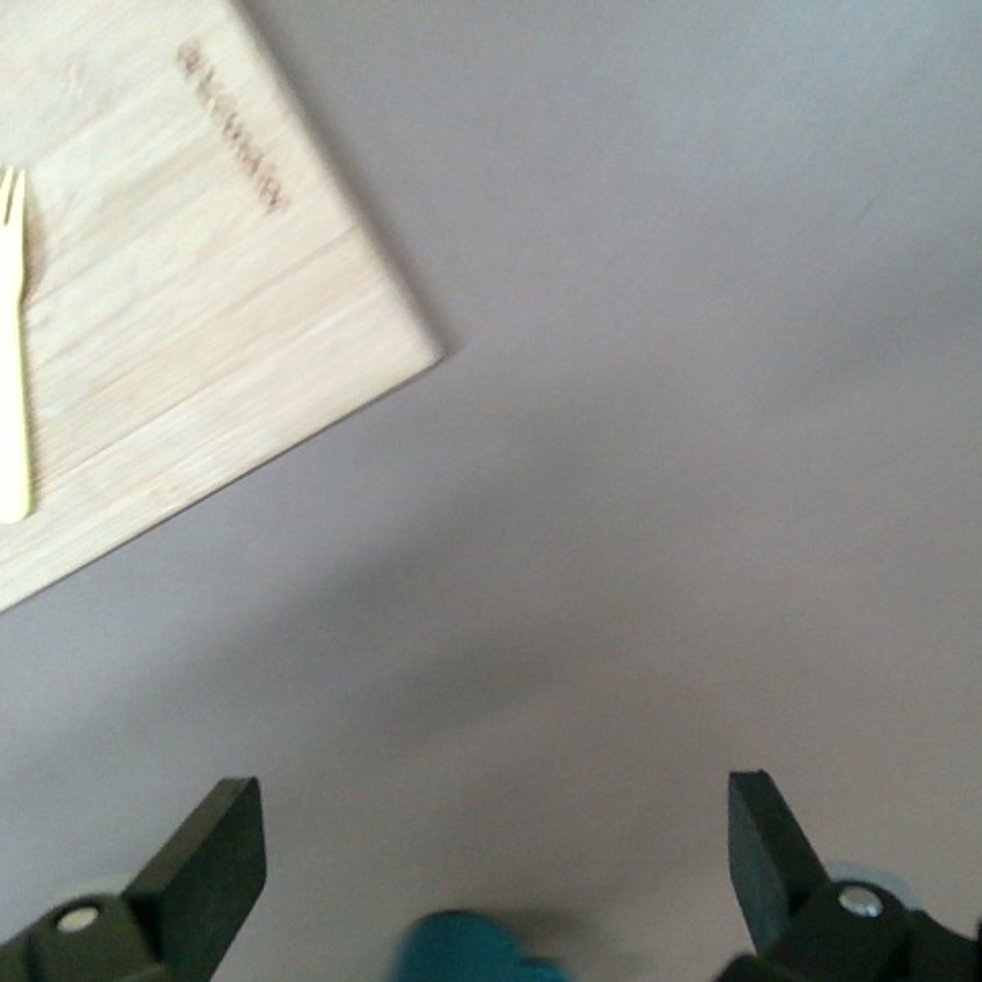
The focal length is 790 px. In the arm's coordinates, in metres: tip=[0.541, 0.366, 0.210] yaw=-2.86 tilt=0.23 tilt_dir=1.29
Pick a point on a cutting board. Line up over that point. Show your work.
Cutting board: pixel (215, 311)
Going straight down, the gripper lands at: (580, 482)
Offset right in the picture: about -0.154 m
Offset up in the picture: about 0.079 m
Picture right, in the arm's axes = (cos(yaw), sin(yaw)) = (cos(-2.86), sin(-2.86)) = (-0.961, -0.278)
Picture up, in the arm's axes = (-sin(yaw), cos(yaw)) = (0.278, -0.961)
Move = offset right * picture right + offset up * picture up = -0.154 * (-0.961, -0.278) + 0.079 * (0.278, -0.961) = (0.170, -0.033) m
Goal = tip + move = (0.541, 0.366) + (0.170, -0.033) = (0.711, 0.333) m
Distance to move = sqrt(0.170^2 + (-0.033)^2) = 0.173 m
Lined up before the move (within 0.02 m)? 0.173 >= 0.02, so no
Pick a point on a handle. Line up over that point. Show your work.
Handle: pixel (7, 471)
Going straight down, the gripper lands at: (580, 482)
Offset right in the picture: about -0.264 m
Offset up in the picture: about 0.006 m
Picture right, in the arm's axes = (cos(yaw), sin(yaw)) = (cos(-2.86), sin(-2.86)) = (-0.961, -0.278)
Picture up, in the arm's axes = (-sin(yaw), cos(yaw)) = (0.278, -0.961)
Move = offset right * picture right + offset up * picture up = -0.264 * (-0.961, -0.278) + 0.006 * (0.278, -0.961) = (0.255, 0.068) m
Goal = tip + move = (0.541, 0.366) + (0.255, 0.068) = (0.796, 0.434) m
Distance to move = sqrt(0.255^2 + 0.068^2) = 0.264 m
Lined up before the move (within 0.02 m)? 0.264 >= 0.02, so no
